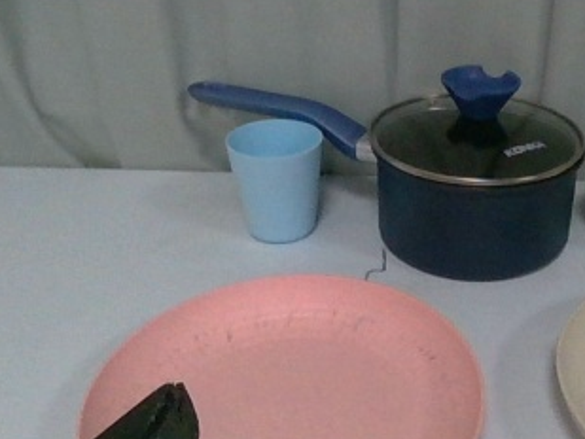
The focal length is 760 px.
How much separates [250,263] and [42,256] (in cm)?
16.8

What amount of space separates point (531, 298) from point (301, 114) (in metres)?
0.242

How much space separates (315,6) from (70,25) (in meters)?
0.207

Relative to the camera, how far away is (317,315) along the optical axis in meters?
0.525

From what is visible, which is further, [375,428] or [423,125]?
[423,125]

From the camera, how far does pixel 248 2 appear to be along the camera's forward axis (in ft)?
2.072

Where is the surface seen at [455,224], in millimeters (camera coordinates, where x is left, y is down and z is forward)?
(-119, 3, 542)

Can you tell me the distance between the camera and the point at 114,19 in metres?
0.656

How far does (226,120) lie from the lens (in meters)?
0.705

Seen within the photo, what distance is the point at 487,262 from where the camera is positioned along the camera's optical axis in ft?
1.822

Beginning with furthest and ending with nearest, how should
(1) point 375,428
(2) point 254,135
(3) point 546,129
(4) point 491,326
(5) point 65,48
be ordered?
1. (5) point 65,48
2. (2) point 254,135
3. (3) point 546,129
4. (4) point 491,326
5. (1) point 375,428

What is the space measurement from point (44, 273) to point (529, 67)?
429mm

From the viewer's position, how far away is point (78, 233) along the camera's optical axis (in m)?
0.666

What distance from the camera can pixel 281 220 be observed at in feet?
2.032

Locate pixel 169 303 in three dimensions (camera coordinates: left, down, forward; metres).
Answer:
(0.088, 0.062, 0.574)

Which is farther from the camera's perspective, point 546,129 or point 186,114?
point 186,114

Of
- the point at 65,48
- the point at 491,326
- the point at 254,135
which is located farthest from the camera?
the point at 65,48

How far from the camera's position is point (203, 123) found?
71.2cm

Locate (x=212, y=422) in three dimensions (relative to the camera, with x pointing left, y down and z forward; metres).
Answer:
(0.045, 0.119, 0.453)

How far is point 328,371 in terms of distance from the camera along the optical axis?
0.484 metres

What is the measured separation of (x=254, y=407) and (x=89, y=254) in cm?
23.8

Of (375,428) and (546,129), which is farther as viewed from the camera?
(546,129)

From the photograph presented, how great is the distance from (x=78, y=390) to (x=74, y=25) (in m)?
0.325
